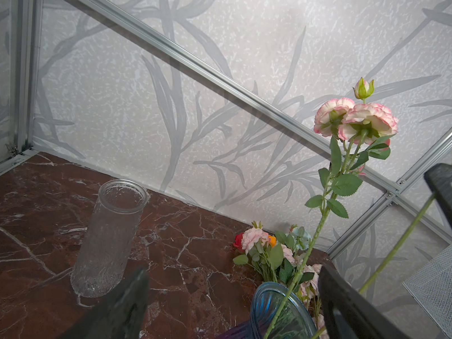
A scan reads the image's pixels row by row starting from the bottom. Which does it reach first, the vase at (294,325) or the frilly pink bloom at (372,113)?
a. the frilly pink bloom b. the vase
b.
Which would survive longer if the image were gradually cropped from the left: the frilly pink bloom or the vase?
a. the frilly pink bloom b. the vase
a.
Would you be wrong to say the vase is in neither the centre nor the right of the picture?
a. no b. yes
b.
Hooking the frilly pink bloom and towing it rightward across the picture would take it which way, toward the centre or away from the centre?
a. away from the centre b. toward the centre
a.
